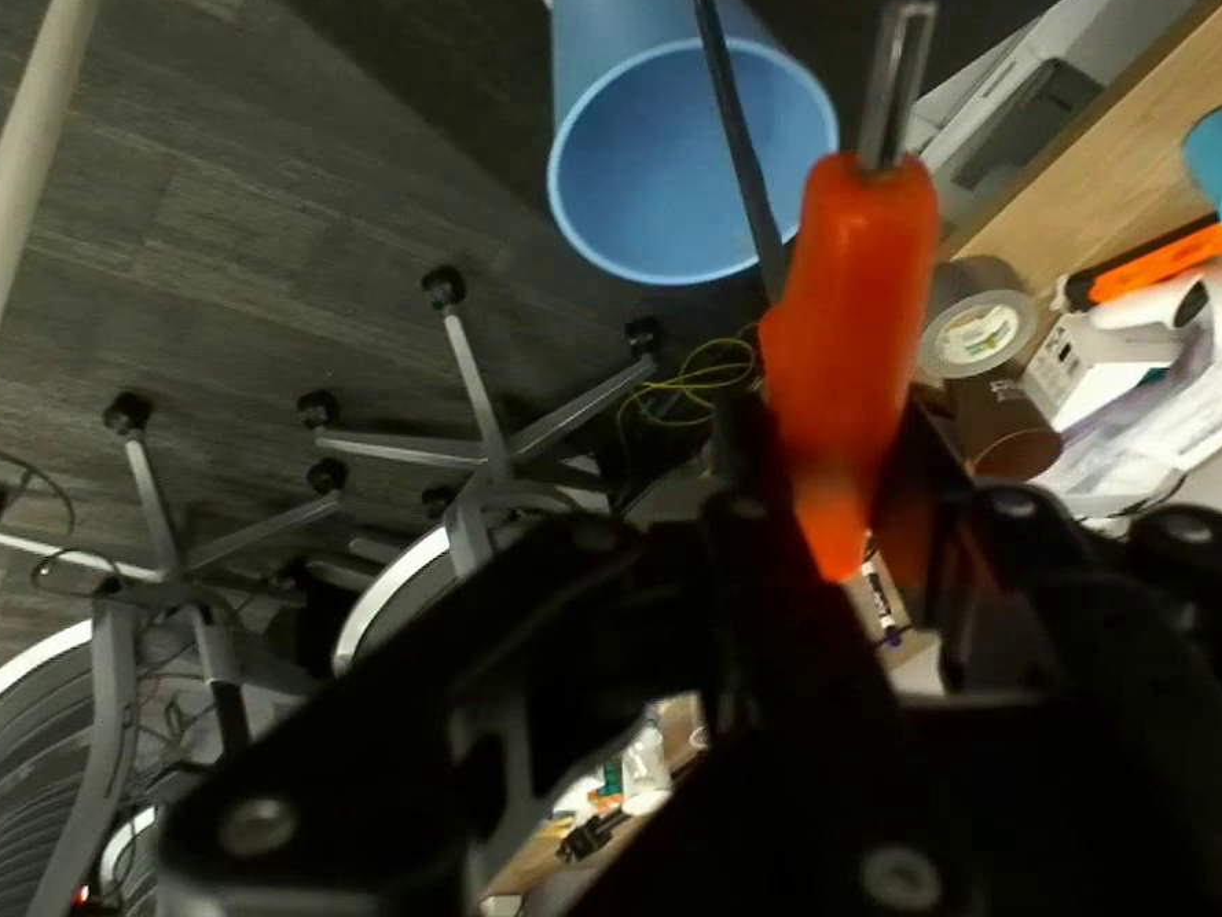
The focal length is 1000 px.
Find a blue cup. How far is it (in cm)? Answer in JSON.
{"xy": [642, 183], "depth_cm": 35.2}
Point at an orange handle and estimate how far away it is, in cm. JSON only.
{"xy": [832, 433], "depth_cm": 15.2}
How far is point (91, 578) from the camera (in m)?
2.168
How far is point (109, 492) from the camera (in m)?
1.989
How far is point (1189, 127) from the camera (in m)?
0.853
